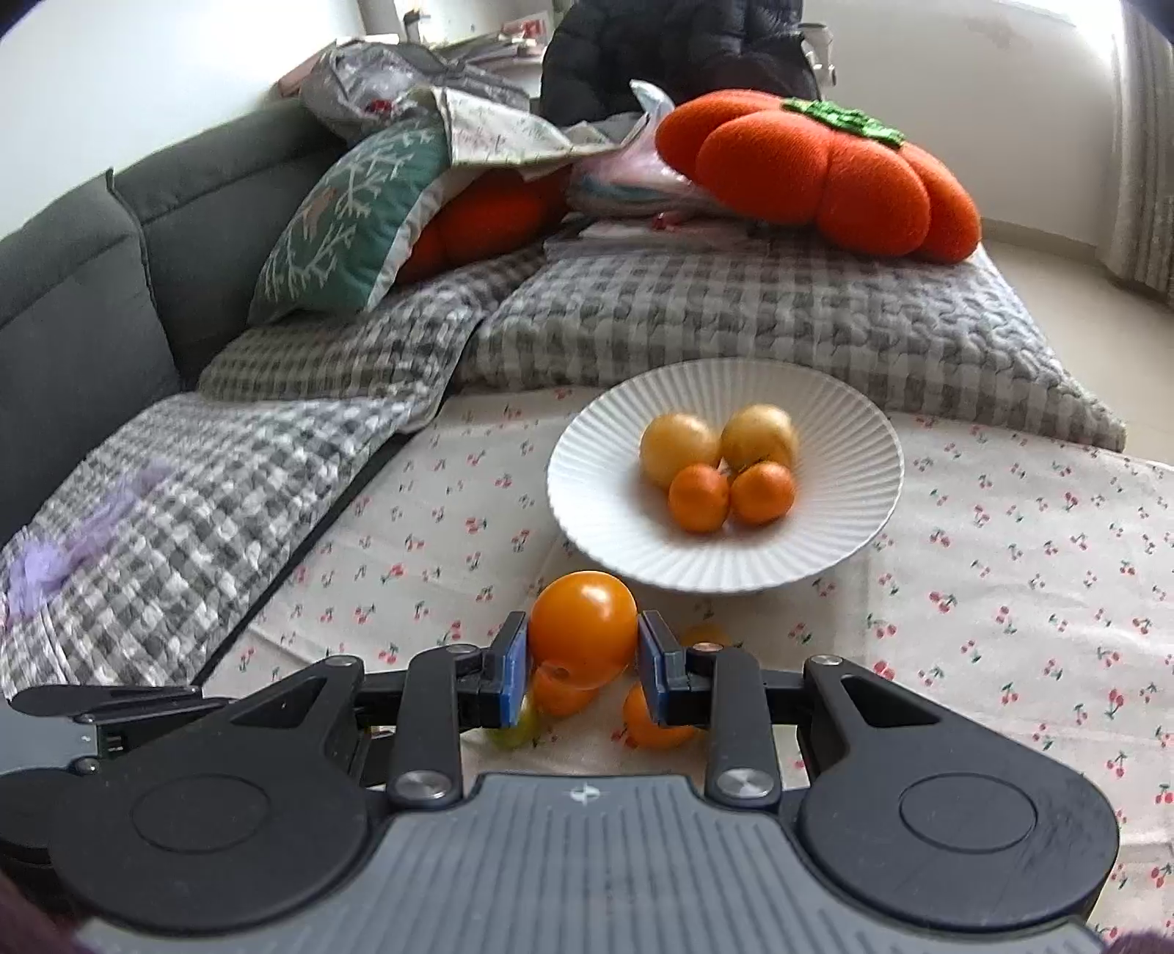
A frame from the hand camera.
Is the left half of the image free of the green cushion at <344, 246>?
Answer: no
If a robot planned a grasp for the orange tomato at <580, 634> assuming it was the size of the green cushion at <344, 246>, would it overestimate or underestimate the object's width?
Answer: overestimate
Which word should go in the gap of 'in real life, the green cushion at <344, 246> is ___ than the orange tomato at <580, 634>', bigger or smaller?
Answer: bigger
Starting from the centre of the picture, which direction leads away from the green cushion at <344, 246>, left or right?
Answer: right
